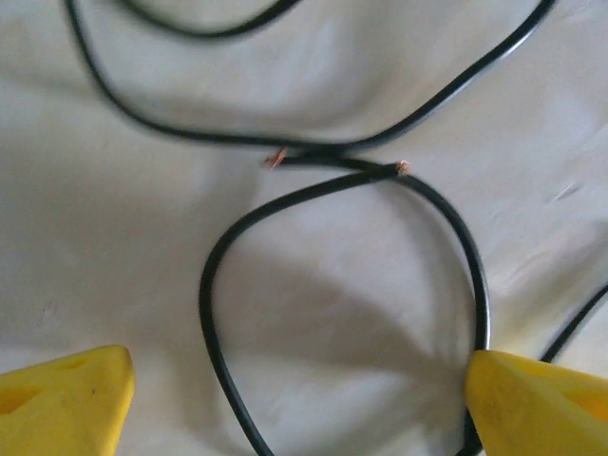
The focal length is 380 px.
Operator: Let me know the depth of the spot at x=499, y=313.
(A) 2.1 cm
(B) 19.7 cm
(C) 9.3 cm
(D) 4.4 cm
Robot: C
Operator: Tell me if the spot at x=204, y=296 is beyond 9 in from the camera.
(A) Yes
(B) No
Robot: B
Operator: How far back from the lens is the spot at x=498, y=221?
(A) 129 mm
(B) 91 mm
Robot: B
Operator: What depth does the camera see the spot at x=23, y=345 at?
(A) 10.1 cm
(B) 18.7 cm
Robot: A
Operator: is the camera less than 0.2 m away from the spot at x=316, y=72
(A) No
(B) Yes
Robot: B
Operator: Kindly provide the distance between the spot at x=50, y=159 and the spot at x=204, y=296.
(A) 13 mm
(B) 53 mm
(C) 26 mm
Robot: B
